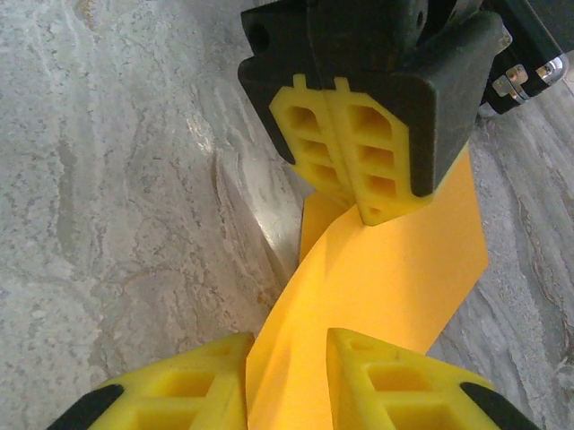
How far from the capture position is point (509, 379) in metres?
0.20

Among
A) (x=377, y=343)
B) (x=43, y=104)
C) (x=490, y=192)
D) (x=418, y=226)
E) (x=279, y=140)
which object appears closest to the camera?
(x=377, y=343)

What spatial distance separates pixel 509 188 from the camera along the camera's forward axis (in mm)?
285

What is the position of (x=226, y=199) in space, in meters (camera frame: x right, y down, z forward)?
(-0.027, -0.007, 0.155)

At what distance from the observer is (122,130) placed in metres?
0.14

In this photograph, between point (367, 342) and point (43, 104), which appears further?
point (43, 104)

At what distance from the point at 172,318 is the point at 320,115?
89 millimetres

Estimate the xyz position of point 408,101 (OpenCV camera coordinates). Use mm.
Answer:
(24, -23, 70)

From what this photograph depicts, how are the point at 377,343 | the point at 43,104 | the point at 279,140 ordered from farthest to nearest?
the point at 43,104, the point at 279,140, the point at 377,343

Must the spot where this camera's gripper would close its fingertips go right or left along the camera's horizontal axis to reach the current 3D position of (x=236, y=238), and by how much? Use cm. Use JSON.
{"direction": "left", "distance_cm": 2.3}

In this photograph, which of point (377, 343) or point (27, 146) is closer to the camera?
point (377, 343)

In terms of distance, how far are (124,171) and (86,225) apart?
0.03m

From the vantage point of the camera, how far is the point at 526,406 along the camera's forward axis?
0.662ft

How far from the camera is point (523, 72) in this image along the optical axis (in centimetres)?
24.6

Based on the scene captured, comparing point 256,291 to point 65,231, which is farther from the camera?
point 256,291

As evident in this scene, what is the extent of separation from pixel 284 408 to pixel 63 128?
0.13 meters

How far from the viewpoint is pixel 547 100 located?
40.5cm

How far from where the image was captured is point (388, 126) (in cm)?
8.1

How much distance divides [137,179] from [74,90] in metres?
0.04

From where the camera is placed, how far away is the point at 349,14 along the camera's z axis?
0.206 feet

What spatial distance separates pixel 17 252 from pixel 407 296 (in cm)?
15.0

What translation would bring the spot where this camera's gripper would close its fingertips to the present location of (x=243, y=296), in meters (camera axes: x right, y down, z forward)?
(-0.019, -0.002, 0.049)

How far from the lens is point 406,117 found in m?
0.07

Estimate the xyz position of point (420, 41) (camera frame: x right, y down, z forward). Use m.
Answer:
(0.028, -0.037, 0.073)

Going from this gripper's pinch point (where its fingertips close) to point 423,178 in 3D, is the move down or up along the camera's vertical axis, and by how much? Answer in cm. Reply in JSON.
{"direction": "up", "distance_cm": 4.5}

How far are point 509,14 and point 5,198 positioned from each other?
0.31 meters

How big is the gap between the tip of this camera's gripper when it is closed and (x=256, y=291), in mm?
55
